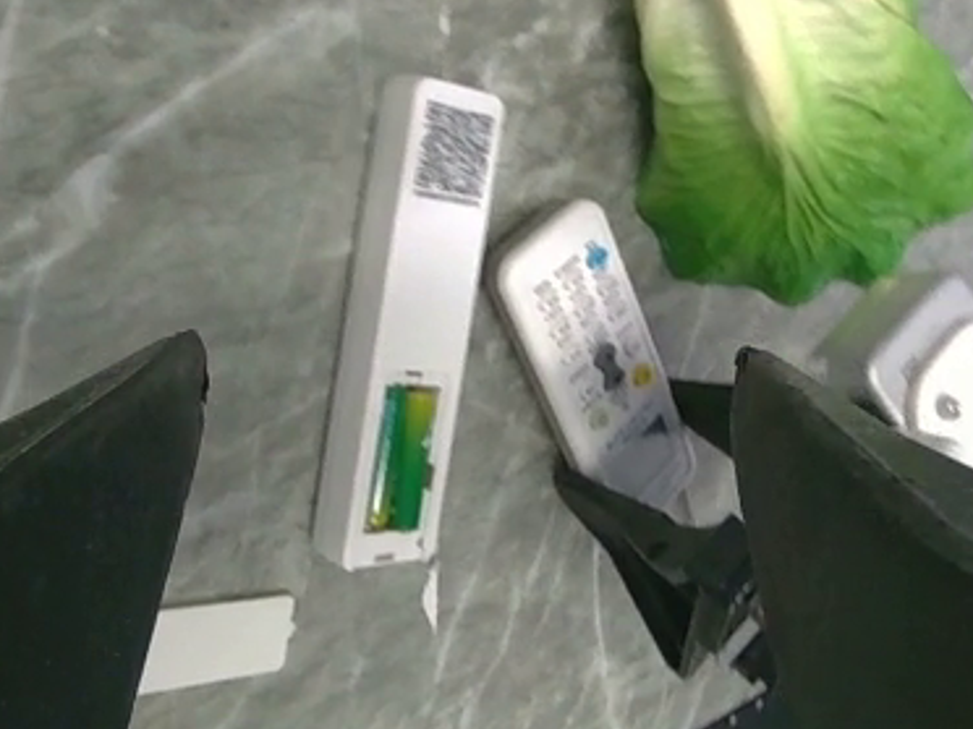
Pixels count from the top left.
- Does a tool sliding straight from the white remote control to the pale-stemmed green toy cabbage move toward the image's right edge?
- Yes
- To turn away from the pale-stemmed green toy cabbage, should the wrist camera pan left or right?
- Left
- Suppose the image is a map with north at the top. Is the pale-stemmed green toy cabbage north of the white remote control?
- Yes
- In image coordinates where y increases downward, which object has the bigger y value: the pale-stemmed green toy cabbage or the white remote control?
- The white remote control
